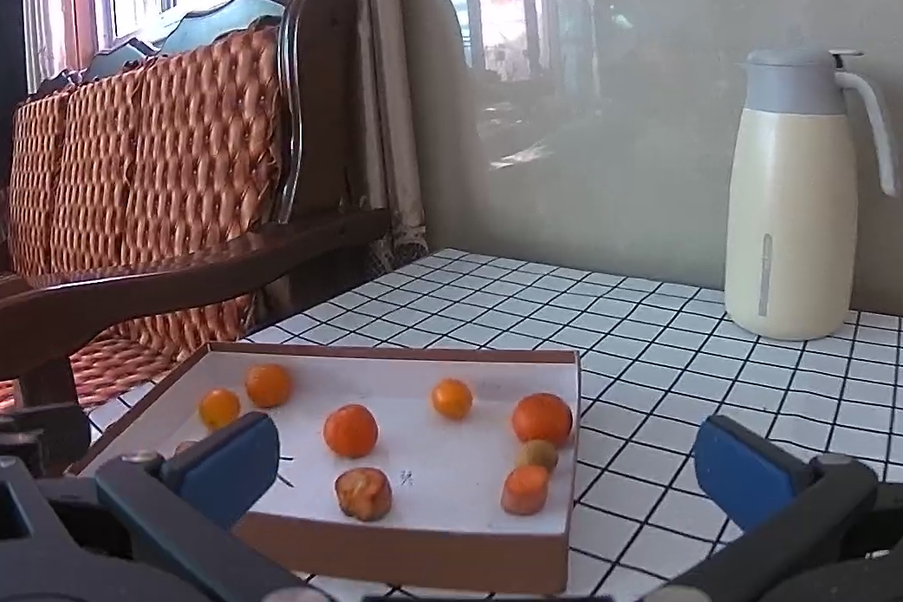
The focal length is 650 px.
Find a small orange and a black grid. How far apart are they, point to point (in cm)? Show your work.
Small orange: pixel (353, 431), depth ~ 44.6 cm
Black grid: pixel (862, 408), depth ~ 45.6 cm
Difference across the image ~ 40.0 cm
Depth difference = 45.6 - 44.6 = 1.0 cm
Distance = sqrt(difference across the image**2 + depth difference**2) = sqrt(40.0**2 + 1.0**2) = 40.0 cm
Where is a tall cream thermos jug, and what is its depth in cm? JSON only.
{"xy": [790, 232], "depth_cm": 55.0}
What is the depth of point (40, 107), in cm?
151.9
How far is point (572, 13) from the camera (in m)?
0.769
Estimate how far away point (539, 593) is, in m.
0.320
